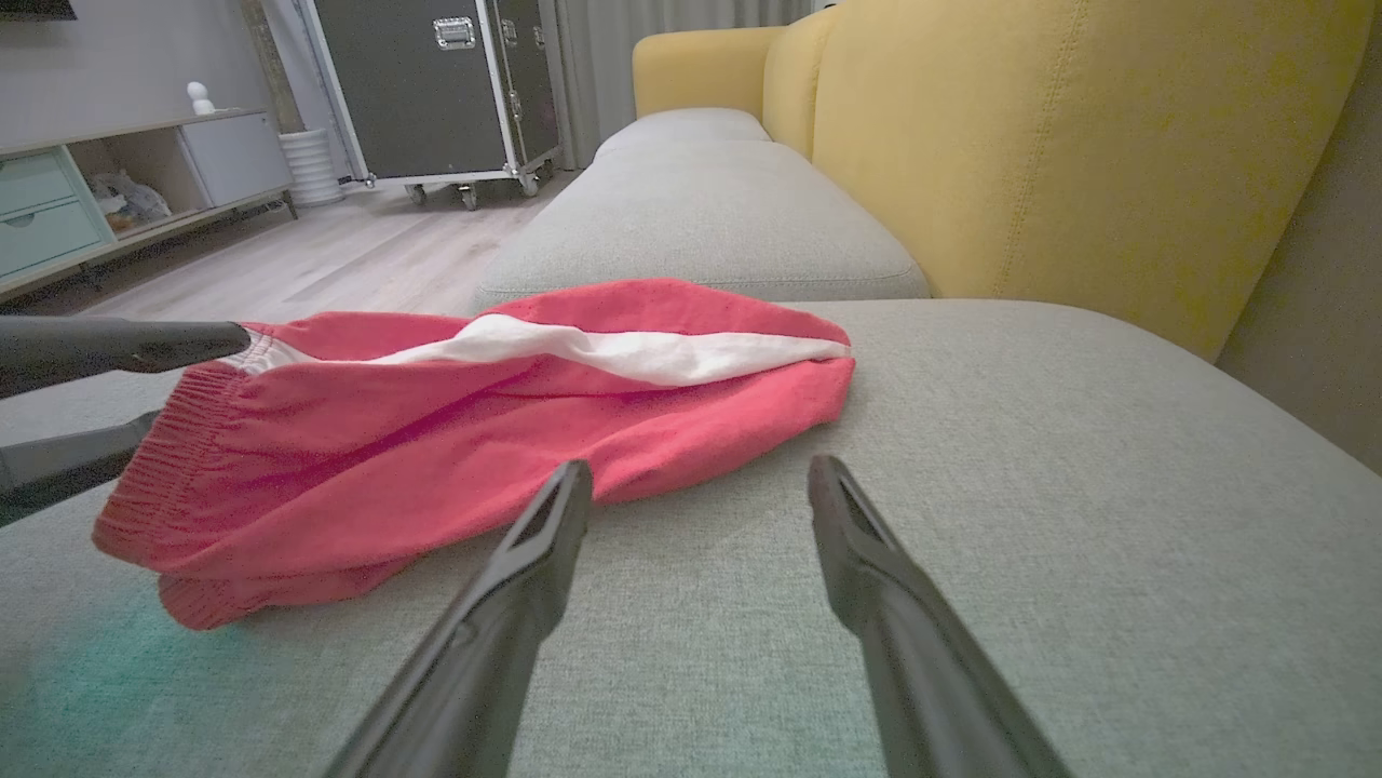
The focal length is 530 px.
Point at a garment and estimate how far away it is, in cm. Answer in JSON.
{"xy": [362, 441], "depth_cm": 19.3}
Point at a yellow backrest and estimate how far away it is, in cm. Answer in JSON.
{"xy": [1072, 142], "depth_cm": 47.3}
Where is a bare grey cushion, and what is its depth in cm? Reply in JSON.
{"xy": [717, 214], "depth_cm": 71.7}
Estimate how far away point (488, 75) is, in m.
2.198
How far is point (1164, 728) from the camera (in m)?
0.152
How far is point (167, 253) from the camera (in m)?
2.208
